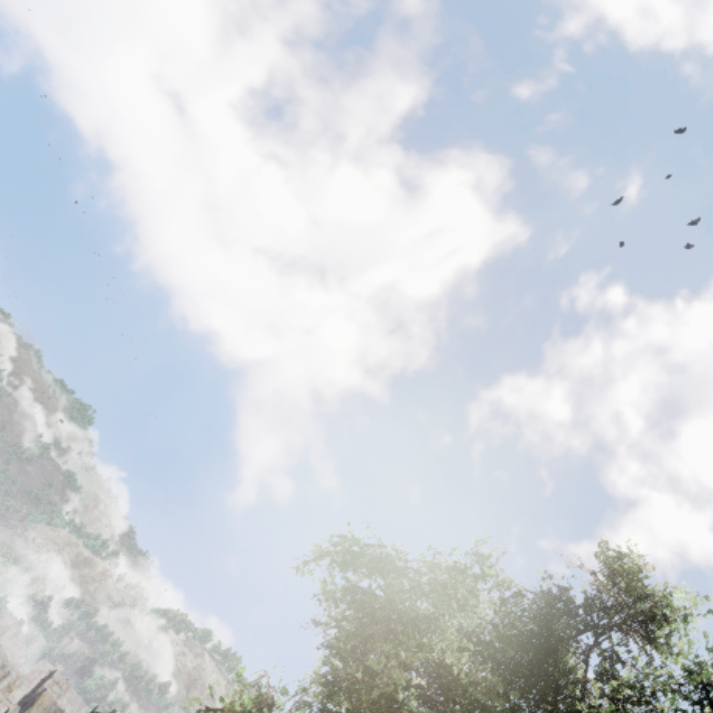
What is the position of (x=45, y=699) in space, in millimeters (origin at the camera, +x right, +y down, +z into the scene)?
(-18281, 20464, 27968)

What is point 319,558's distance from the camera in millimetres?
7752

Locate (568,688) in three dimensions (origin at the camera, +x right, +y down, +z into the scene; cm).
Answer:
(399, 626, 880)

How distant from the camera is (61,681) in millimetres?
29289

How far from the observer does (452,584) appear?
6.89m

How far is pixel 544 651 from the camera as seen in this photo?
9285 mm

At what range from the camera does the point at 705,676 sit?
666 cm

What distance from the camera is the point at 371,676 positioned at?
9.08 m

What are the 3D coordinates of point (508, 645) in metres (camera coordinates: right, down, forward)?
(2.94, 5.62, 9.15)

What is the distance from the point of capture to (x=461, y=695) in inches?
295

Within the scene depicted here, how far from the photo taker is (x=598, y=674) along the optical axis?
9368 millimetres

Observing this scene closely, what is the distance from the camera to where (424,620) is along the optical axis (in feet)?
24.0
